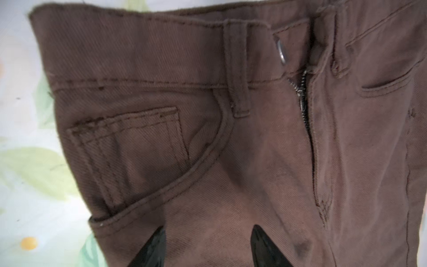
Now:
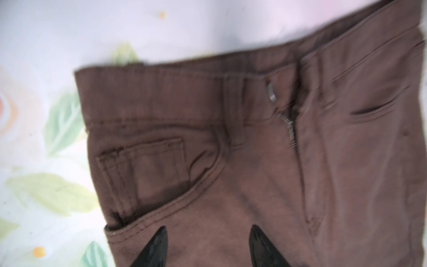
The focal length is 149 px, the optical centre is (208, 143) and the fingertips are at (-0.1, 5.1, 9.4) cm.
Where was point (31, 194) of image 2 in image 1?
[19, 173]
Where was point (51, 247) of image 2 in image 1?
[43, 238]
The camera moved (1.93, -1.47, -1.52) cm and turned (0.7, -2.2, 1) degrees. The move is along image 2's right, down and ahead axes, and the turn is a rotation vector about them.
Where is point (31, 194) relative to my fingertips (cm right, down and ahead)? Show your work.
In image 1: (19, 173)
Lens distortion: small, but non-square pixels can throw off triangulation
Depth by eye ≈ 10.7 cm
Right of the camera ≈ -12.7 cm
Down from the camera ≈ 3.3 cm
From the fingertips = (right, down, depth) - fingertips = (-12.7, 3.3, 10.7) - (-0.1, 5.1, 9.4) = (-12.6, -1.8, 1.3) cm
Would closing now pinch that exact spot? no
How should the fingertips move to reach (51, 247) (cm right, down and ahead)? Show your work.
In image 1: (43, 238)
Lens distortion: small
Corrected for the turn = (43, 238) rotated by (-0.7, 2.2, -1) degrees = (56, 239)
Disparity in y = 239 - 247 = -8 px, too small to triangulate
Depth by eye ≈ 11.6 cm
Right of the camera ≈ -12.3 cm
Down from the camera ≈ 7.5 cm
From the fingertips = (right, down, depth) - fingertips = (-12.3, 7.5, 11.6) - (-0.1, 5.1, 9.4) = (-12.2, 2.4, 2.2) cm
Would closing now pinch that exact spot? no
